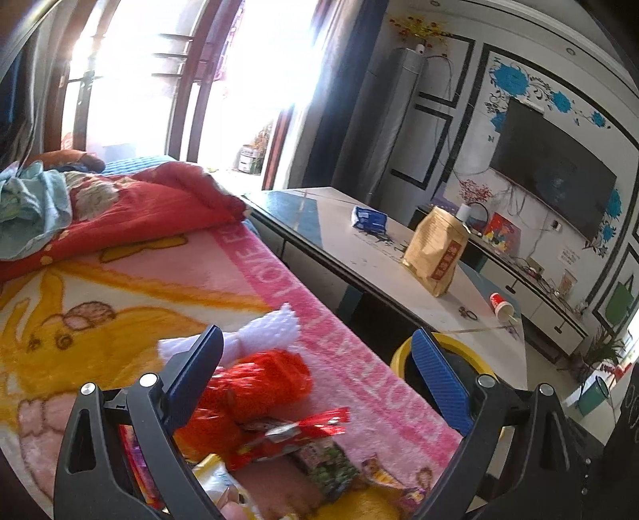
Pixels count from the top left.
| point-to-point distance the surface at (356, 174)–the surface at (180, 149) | 153.4 cm |
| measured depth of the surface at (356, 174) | 217.3 cm |
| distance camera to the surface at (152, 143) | 112.9 cm |
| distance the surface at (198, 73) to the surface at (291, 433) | 168.2 cm |
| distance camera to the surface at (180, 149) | 128.7 cm |
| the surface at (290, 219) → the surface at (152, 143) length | 110.3 cm |
